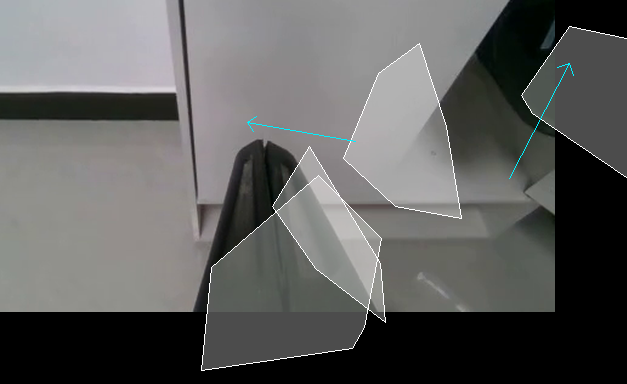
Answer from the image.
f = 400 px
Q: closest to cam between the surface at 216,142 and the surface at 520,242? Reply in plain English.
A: The surface at 216,142 is closest.
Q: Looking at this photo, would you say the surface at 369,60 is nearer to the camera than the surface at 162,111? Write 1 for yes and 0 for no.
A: 1
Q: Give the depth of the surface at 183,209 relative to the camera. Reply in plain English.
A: Maybe 56.8 cm.
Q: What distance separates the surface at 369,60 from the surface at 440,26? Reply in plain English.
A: Just about 5.0 cm.
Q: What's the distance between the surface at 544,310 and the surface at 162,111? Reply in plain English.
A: The distance is about 61.4 cm.
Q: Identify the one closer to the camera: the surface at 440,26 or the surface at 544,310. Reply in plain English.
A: I'd say the surface at 440,26.
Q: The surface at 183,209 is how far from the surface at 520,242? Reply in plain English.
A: 49.7 cm or so.
